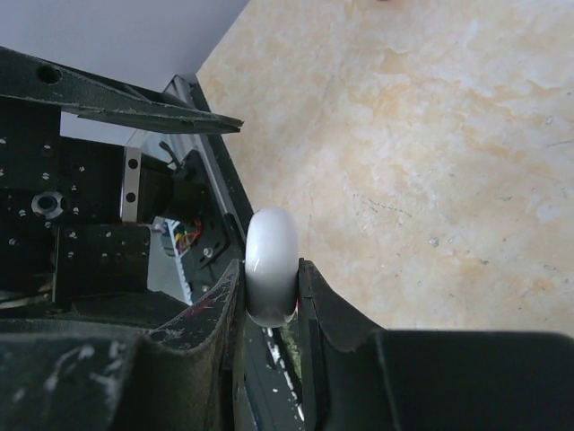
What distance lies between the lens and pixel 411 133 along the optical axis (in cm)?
34.6

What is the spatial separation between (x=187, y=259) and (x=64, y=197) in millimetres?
366

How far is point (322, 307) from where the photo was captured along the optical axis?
93mm

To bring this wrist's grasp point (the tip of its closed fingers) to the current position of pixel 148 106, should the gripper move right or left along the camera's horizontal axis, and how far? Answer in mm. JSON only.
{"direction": "left", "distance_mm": 60}

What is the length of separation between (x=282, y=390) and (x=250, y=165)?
287mm

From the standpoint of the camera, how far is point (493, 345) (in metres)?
0.033

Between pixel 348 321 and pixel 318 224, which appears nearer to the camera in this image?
pixel 348 321

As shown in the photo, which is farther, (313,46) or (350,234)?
(313,46)

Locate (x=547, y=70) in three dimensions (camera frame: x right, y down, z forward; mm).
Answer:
(211, -119, 281)

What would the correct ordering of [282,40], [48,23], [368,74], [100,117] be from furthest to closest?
[48,23]
[282,40]
[368,74]
[100,117]

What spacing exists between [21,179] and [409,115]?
0.323 m

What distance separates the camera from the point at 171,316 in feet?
0.529

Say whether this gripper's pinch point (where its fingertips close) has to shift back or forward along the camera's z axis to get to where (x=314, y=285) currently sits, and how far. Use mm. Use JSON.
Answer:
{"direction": "back", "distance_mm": 38}

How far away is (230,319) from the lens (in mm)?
90

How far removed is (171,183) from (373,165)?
0.273m

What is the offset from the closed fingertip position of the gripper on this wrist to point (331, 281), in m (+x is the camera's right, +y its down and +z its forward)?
(0.050, 0.046, 0.221)

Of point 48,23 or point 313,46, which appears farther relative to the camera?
point 48,23

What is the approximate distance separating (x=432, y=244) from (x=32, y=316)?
0.288 meters

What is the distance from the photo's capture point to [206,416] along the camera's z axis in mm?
64

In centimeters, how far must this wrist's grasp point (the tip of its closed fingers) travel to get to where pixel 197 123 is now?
8.2

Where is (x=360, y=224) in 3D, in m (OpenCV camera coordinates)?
(0.076, 0.006, 0.361)

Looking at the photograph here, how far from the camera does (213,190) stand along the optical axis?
532 mm

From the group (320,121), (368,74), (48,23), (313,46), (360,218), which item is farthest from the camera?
(48,23)

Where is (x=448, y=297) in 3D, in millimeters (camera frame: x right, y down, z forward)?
(136, 66, 293)

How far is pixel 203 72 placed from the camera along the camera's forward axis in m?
0.637

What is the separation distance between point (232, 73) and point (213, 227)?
0.854 feet

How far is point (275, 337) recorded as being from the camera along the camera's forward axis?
40.5 centimetres
